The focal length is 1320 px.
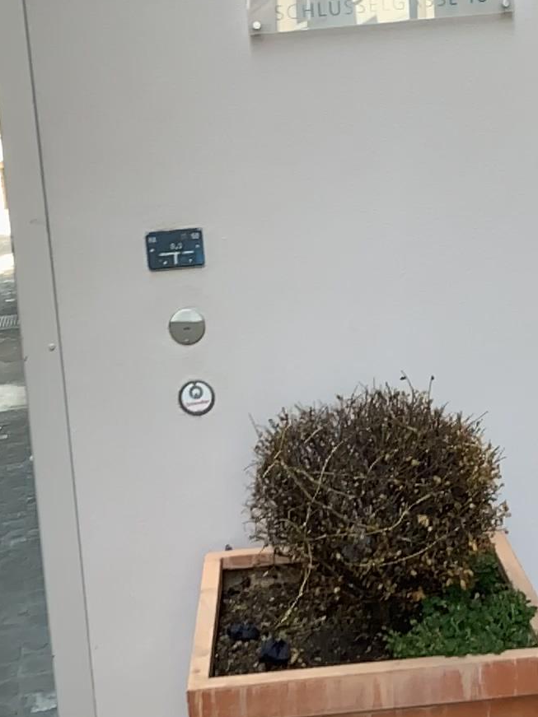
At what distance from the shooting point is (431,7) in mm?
2455

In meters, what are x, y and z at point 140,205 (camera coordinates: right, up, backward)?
(-0.25, 0.29, -2.52)

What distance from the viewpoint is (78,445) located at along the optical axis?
101 inches

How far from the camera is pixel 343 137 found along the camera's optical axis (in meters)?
2.49

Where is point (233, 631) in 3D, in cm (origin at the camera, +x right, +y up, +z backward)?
(-6, -46, -226)

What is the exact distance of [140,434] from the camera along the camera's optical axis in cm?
258

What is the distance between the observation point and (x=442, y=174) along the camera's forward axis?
8.22ft

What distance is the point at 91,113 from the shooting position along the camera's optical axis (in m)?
2.49

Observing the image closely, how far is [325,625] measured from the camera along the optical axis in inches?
84.1

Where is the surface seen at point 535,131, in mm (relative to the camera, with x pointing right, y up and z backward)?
(511, 435, -2491)

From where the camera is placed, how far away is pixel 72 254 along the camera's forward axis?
254 cm

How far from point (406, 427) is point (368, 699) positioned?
1.34 ft

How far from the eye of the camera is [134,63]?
2.48 meters
